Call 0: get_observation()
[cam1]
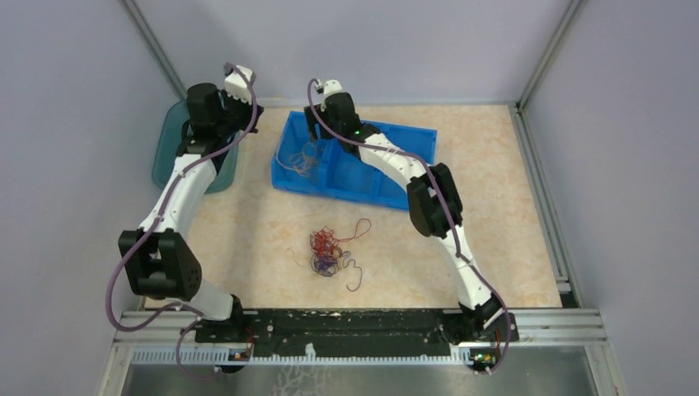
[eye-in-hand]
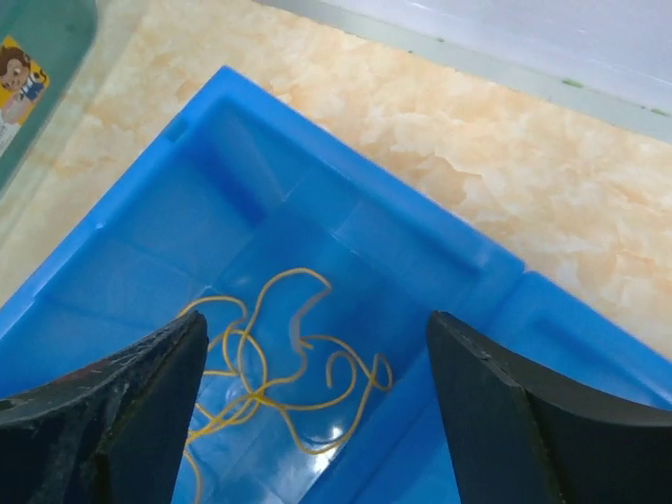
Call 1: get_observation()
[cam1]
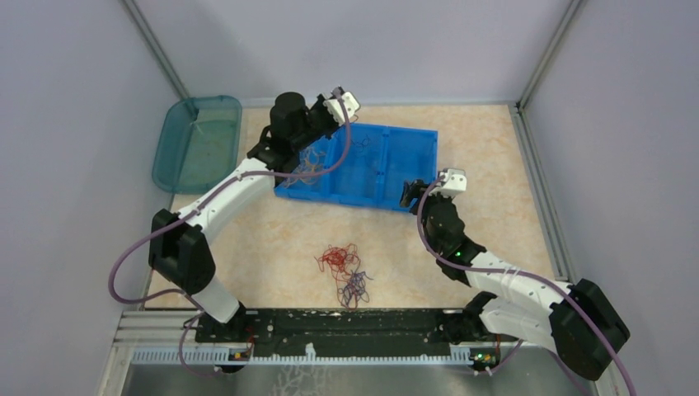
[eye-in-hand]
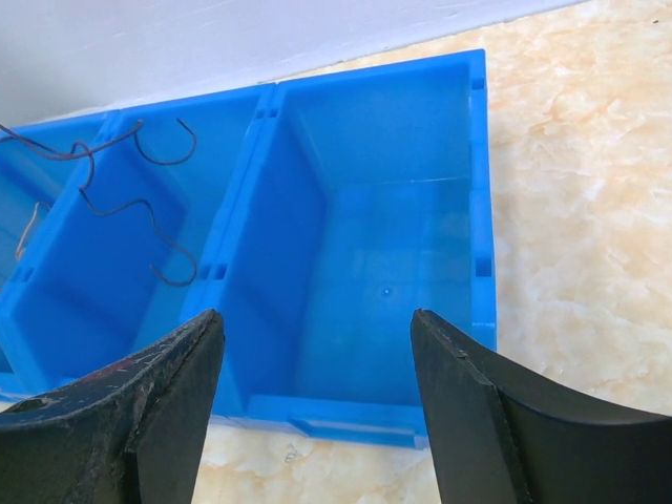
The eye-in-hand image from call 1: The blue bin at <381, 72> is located 22.9 cm from the end effector's fingertips.
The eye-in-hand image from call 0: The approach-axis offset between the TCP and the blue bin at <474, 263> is 2.1 cm.
